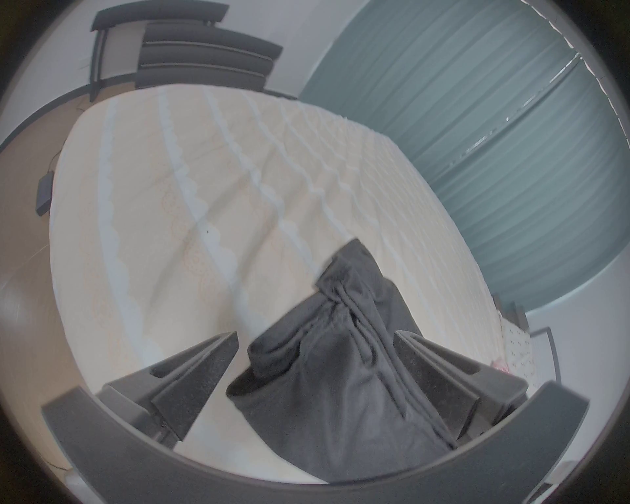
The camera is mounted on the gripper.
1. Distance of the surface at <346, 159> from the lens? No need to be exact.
35 centimeters
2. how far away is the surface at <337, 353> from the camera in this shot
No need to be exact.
13 centimeters
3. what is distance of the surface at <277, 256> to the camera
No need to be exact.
15 centimeters
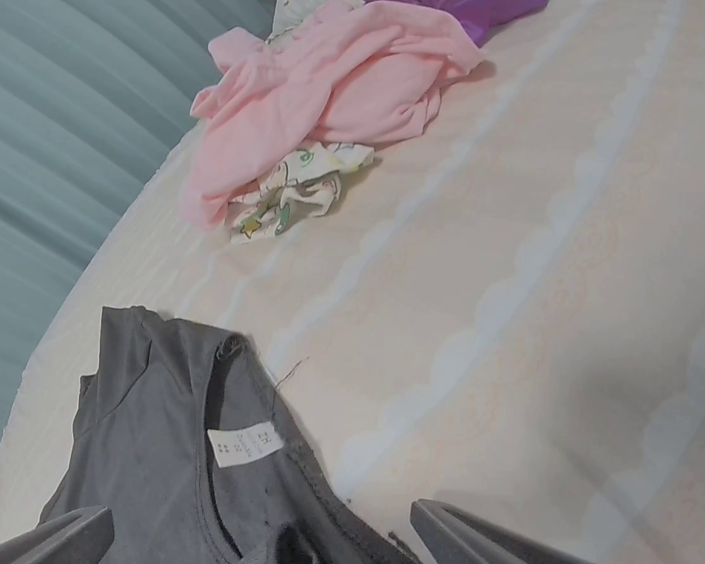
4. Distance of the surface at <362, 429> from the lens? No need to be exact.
13 centimeters
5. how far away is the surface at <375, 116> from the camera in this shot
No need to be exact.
23 centimeters
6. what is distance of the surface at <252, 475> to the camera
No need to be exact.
13 centimeters
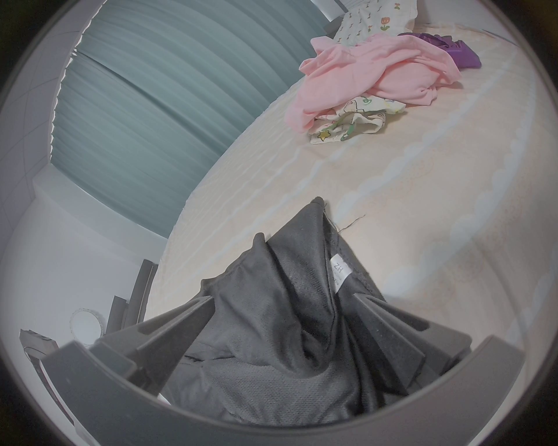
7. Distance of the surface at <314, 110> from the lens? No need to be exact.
17 centimeters
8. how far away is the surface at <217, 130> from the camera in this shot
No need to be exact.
121 centimeters
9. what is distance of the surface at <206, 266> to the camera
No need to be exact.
28 centimeters
